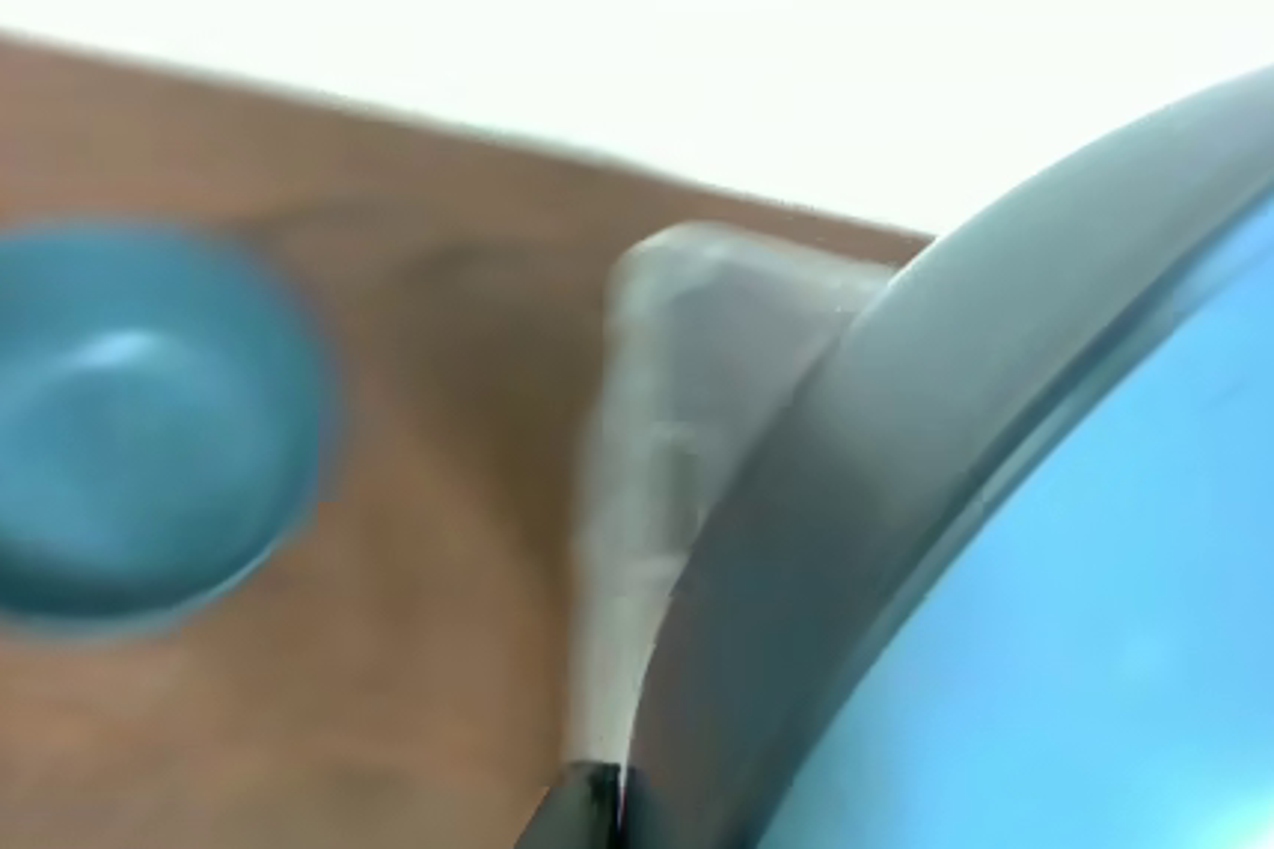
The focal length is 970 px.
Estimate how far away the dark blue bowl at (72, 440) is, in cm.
38.0
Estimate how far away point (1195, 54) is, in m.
0.493
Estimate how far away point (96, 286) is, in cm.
39.7
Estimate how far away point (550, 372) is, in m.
0.491
